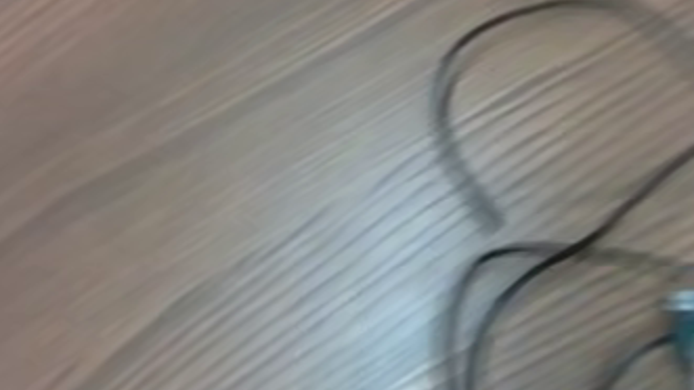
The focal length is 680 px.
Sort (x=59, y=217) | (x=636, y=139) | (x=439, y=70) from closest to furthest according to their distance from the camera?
1. (x=636, y=139)
2. (x=439, y=70)
3. (x=59, y=217)

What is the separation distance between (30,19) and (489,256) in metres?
0.354

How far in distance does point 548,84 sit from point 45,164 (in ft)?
1.111

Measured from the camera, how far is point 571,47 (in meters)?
0.429

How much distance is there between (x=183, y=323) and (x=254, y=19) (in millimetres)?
206

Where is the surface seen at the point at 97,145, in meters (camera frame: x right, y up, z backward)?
(-0.165, 0.032, -0.478)

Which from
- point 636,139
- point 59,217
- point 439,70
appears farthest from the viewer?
point 59,217

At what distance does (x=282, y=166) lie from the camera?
1.486 feet

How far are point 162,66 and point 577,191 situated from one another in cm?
28.7

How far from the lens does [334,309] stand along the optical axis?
1.419 feet

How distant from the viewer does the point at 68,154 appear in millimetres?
481

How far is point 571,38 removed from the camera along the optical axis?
0.430m

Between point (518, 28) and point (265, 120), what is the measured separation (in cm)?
17.6

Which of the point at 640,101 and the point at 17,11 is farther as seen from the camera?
the point at 17,11

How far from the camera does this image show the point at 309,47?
1.515 ft

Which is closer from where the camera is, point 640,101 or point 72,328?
point 640,101

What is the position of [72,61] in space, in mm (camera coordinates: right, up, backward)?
(-184, 90, -491)

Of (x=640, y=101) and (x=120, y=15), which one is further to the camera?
(x=120, y=15)

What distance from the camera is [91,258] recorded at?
1.533ft

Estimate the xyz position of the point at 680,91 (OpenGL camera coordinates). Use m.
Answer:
(0.210, 0.066, -0.412)

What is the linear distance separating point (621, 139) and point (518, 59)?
0.083m

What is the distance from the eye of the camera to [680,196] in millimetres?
402

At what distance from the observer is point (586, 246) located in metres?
0.409
